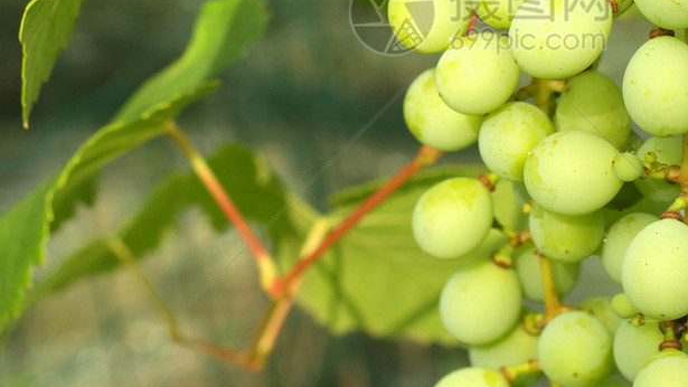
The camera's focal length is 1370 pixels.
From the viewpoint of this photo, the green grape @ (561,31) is 21cm away.
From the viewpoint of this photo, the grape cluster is 21cm away.
